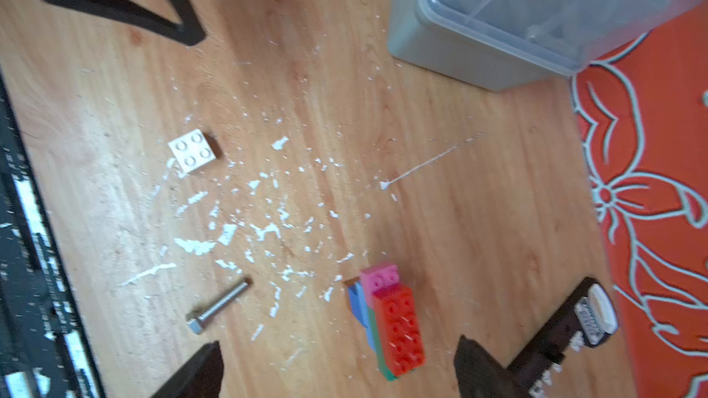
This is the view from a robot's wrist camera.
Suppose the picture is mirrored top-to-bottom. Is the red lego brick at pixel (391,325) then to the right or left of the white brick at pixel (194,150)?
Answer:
Right.
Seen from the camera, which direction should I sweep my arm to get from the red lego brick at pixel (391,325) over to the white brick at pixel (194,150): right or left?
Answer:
Left.
